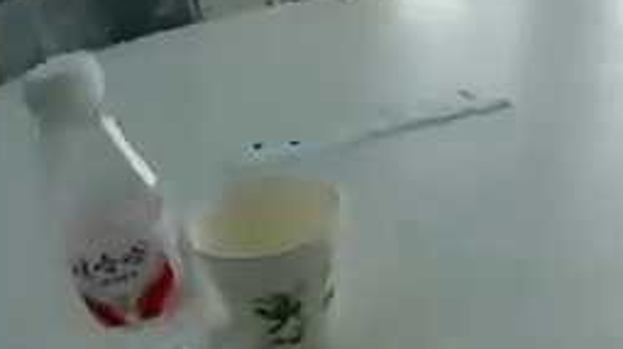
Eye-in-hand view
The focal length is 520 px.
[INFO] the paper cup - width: 64 mm
